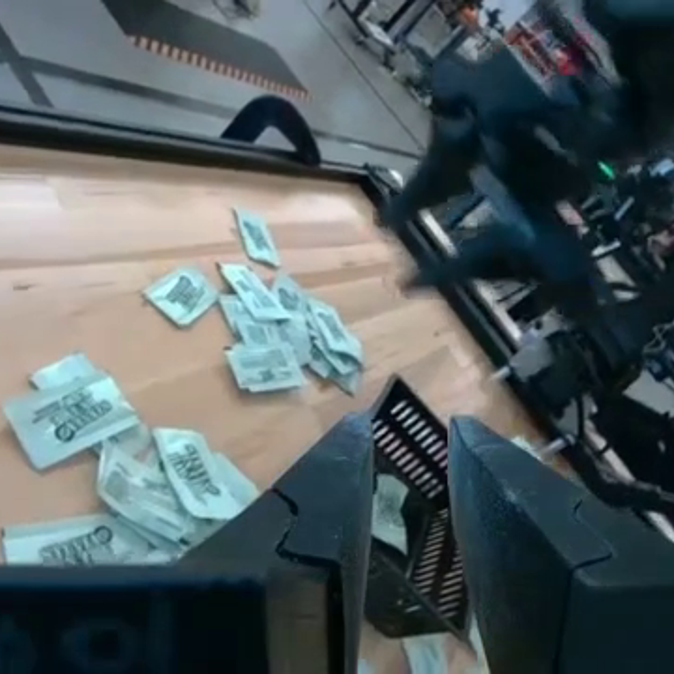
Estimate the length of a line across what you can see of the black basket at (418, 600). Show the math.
True size ≈ 16.0 cm
Edges: (416, 397), (416, 633)
Apparent size = 633 - 397 = 236 px
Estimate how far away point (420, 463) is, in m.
0.443
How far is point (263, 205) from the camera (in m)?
0.581
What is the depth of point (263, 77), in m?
3.152
